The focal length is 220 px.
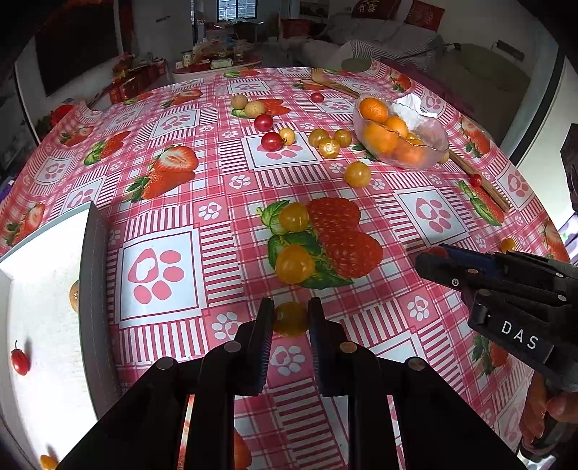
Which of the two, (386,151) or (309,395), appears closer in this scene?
(309,395)

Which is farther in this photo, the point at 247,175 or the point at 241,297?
the point at 247,175

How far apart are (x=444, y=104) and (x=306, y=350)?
1.605 ft

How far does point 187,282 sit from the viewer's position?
0.14 metres

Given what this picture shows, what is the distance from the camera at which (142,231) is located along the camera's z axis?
0.15 m

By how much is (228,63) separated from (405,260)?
1699mm

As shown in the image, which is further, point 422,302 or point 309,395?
point 422,302

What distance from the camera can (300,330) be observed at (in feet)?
0.38

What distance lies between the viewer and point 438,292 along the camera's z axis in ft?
0.48

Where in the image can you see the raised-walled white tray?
(94, 289)

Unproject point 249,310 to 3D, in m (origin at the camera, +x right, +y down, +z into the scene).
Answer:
(-0.026, 0.039, 0.132)

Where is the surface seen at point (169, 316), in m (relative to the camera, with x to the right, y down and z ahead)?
(-0.079, 0.045, 0.124)

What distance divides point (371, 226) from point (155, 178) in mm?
212

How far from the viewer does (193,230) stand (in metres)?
0.16

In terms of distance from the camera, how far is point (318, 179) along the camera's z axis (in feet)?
0.66

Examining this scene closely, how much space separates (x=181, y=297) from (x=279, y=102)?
0.31 metres

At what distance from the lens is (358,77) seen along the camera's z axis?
440mm

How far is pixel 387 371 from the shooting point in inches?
2.48
